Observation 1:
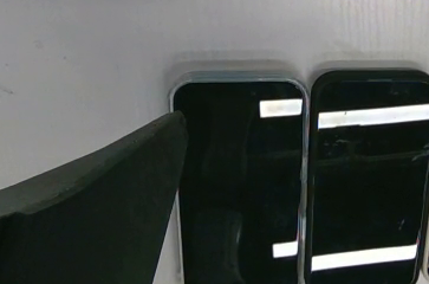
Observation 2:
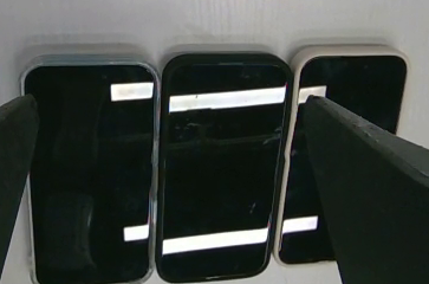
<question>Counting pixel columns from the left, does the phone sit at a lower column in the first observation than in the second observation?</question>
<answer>no</answer>
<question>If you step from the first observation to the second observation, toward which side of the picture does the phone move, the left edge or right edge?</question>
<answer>left edge</answer>
